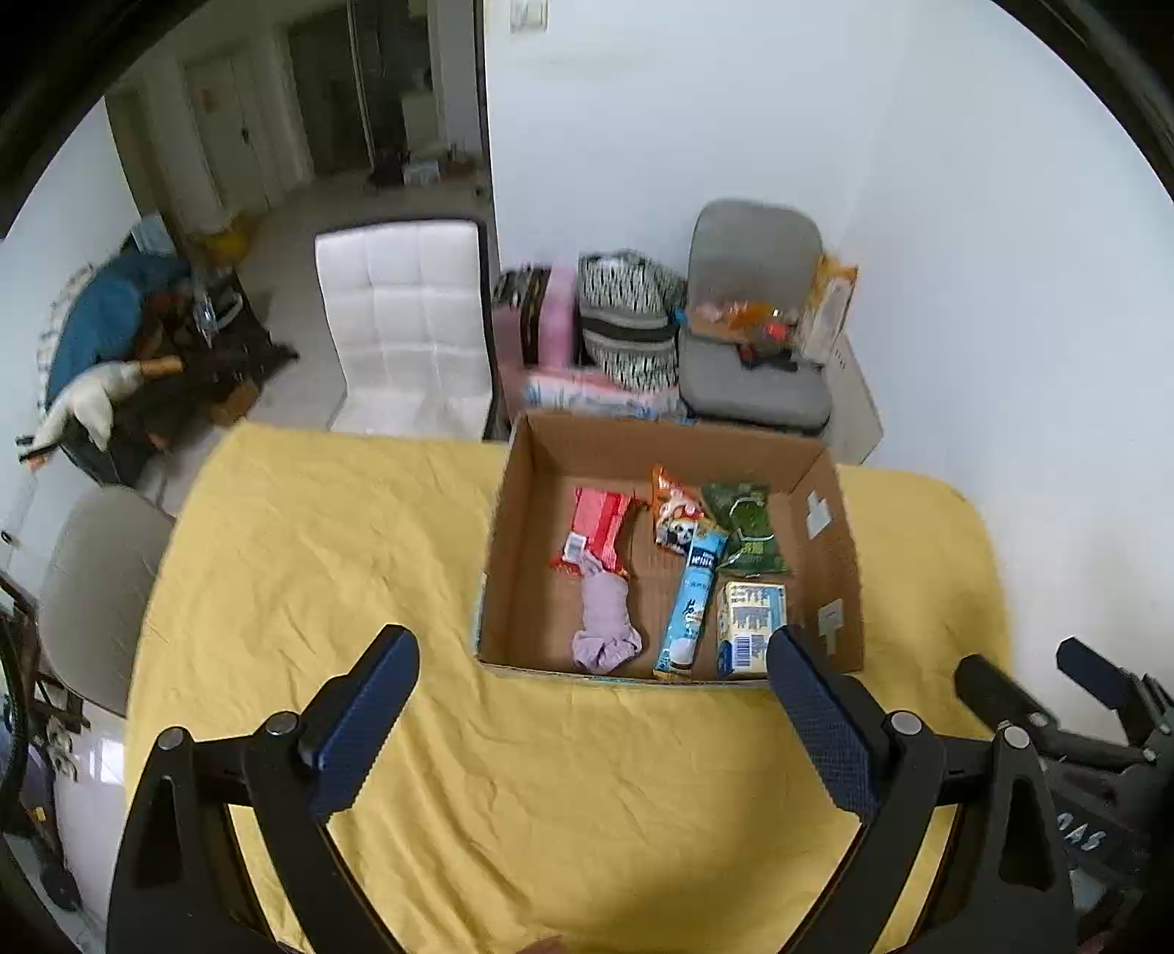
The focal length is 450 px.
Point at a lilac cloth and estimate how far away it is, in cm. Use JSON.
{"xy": [606, 620], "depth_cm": 39.2}
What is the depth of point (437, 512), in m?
0.486
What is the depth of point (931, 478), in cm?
51.1
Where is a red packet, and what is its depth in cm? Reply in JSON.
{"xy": [599, 517], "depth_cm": 45.3}
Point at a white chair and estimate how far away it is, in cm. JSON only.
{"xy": [404, 323], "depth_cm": 83.0}
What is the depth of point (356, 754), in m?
0.075
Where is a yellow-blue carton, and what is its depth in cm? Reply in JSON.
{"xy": [753, 624], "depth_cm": 38.3}
